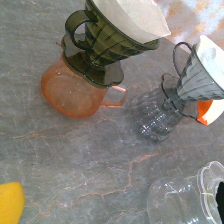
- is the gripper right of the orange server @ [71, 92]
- yep
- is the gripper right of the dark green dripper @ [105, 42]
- yep
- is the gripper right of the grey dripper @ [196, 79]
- nope
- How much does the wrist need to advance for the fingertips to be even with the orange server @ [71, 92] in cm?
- about 24.5 centimetres
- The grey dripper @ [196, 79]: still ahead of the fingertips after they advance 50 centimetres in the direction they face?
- nope
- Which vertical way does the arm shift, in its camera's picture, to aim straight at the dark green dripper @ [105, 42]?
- up
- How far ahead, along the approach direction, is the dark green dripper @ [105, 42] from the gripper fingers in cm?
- about 15.7 centimetres
